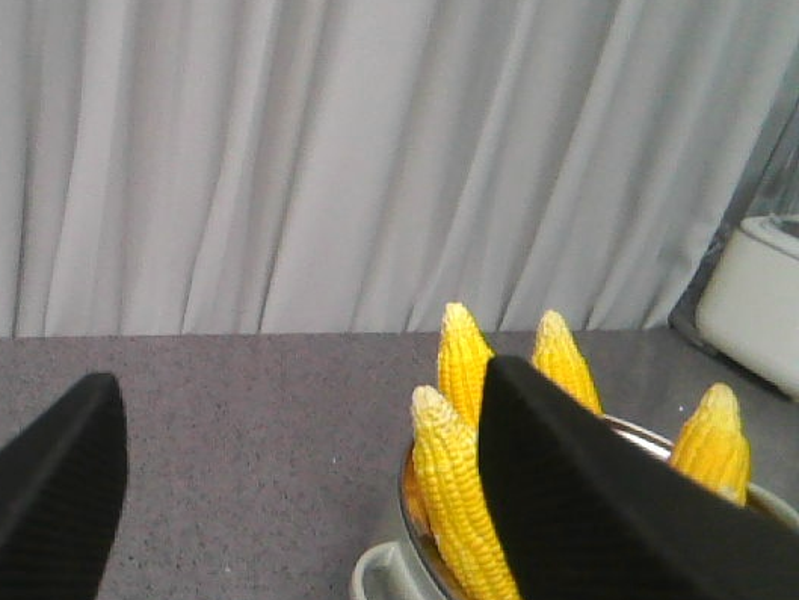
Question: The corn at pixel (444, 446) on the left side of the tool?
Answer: No

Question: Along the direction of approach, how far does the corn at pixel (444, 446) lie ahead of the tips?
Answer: 19.5 centimetres

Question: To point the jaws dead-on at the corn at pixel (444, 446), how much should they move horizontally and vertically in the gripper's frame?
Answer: 7.3 centimetres right, then 16.0 centimetres down

